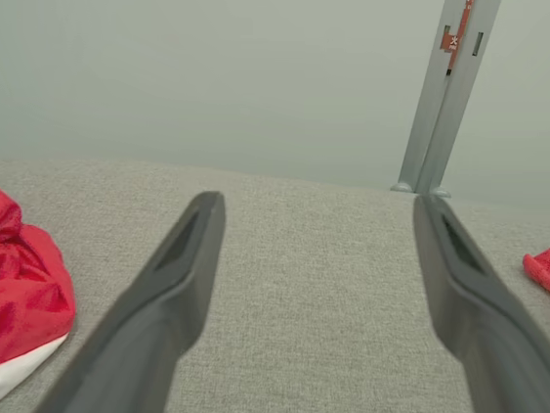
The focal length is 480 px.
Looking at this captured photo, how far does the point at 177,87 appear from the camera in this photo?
0.744 metres

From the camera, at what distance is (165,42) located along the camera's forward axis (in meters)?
0.712

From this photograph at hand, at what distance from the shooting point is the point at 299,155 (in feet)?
2.582

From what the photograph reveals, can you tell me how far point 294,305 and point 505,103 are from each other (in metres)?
0.588

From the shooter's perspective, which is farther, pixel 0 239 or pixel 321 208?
pixel 321 208

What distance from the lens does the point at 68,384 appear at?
6.6 centimetres

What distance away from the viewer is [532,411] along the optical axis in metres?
0.060

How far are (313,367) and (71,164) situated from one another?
0.319 metres

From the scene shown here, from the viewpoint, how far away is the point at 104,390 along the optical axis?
0.066 m

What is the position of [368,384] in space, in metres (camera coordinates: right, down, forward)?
(0.052, 0.098, 0.266)

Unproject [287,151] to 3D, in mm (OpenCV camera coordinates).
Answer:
(22, -92, 785)

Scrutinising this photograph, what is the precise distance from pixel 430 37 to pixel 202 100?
36.0 centimetres

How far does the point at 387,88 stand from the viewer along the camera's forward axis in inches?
28.51

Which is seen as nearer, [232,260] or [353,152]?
[232,260]

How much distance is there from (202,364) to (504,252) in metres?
0.272

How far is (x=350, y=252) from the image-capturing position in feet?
1.213

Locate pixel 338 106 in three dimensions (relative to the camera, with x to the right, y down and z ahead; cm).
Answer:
(10.1, -15.9, 74.3)

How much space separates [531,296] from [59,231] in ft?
1.157

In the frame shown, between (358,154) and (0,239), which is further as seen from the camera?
(358,154)

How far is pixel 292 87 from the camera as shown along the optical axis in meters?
0.733

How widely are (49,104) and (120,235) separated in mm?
510

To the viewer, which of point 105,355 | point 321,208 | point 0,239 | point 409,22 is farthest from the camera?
point 409,22

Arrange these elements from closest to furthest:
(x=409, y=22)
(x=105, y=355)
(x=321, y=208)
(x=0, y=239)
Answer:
(x=105, y=355), (x=0, y=239), (x=321, y=208), (x=409, y=22)
